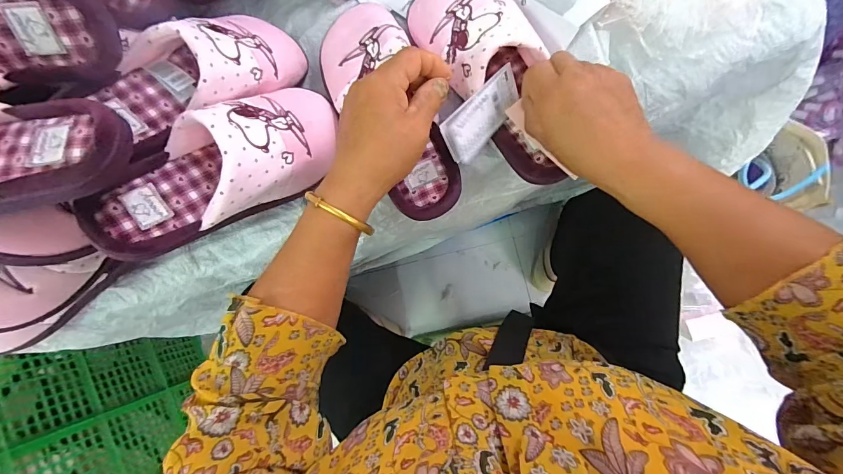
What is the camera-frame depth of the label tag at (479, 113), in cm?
34.6
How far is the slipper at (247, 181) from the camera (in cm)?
33.2
